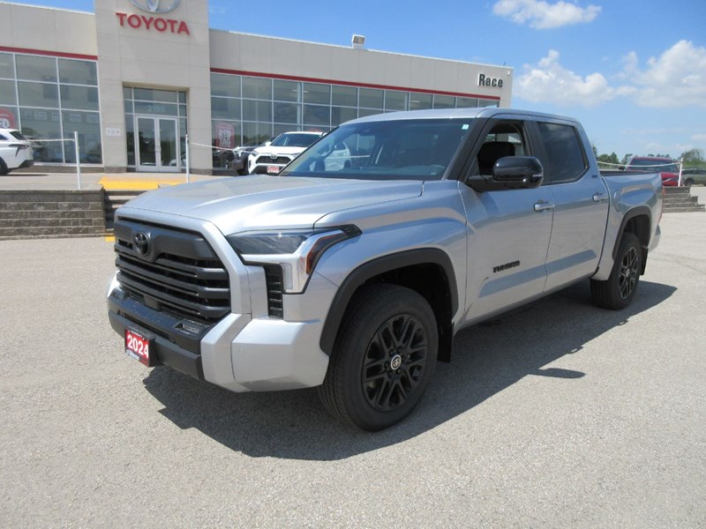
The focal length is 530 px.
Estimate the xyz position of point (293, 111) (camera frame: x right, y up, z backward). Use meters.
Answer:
(-2.91, 7.48, -26.08)

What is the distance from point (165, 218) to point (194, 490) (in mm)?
1384

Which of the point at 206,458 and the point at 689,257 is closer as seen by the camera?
the point at 206,458

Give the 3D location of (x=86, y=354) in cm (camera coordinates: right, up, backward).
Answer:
(-211, -72, -423)

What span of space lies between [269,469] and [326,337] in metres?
0.77

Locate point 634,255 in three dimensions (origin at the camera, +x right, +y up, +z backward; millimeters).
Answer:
(3017, 99, -5734)

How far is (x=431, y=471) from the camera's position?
9.01ft

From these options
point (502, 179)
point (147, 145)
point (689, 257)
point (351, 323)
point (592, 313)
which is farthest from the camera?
point (147, 145)

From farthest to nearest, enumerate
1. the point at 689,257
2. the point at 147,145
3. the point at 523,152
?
the point at 147,145 → the point at 689,257 → the point at 523,152

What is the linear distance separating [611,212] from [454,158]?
234 cm

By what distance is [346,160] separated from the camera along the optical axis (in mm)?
4086

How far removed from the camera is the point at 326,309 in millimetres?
2615

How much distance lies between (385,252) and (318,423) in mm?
1174

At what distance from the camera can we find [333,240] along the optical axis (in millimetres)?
2645

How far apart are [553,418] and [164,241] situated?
2531 mm

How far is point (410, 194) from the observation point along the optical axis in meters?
3.14

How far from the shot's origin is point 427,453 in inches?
114

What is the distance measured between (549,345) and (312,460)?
2.65 metres

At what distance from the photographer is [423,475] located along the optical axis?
2.71 metres

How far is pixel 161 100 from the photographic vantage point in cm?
2347

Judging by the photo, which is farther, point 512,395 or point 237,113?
point 237,113

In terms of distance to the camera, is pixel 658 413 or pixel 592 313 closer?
pixel 658 413

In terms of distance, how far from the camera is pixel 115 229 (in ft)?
11.1
